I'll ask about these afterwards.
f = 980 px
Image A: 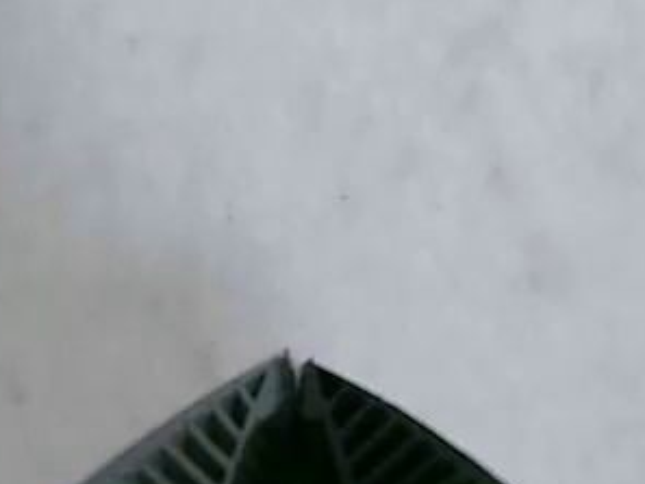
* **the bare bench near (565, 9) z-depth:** 16 cm.
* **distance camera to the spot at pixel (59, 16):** 18 cm.
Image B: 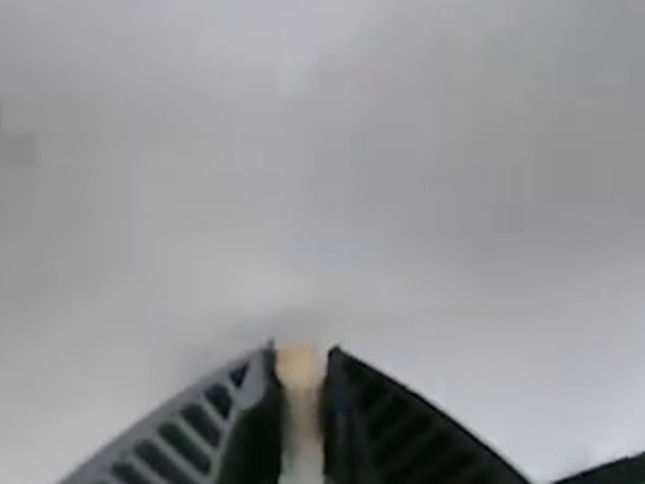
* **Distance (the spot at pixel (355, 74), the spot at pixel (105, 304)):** 5 cm.
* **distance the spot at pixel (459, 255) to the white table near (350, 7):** 5 cm.
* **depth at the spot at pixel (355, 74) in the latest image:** 12 cm.
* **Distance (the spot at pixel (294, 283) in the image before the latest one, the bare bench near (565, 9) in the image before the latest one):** 6 cm.
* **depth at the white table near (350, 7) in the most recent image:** 11 cm.
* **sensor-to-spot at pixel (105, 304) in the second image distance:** 14 cm.
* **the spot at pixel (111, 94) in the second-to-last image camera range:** 18 cm.
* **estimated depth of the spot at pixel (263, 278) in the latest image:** 14 cm.
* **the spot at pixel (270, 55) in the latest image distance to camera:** 11 cm.
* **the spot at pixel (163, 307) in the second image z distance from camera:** 14 cm.
